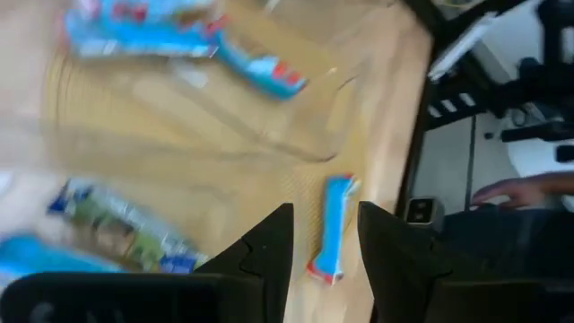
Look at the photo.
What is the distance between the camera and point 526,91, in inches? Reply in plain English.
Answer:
In camera coordinates, point 526,91 has a depth of 26.0 inches.
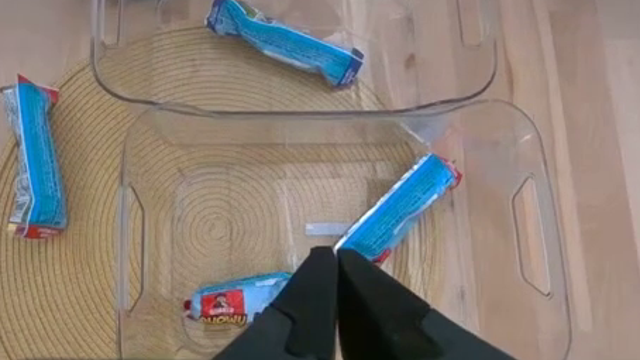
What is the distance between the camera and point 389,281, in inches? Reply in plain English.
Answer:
In camera coordinates, point 389,281 has a depth of 3.3 inches.
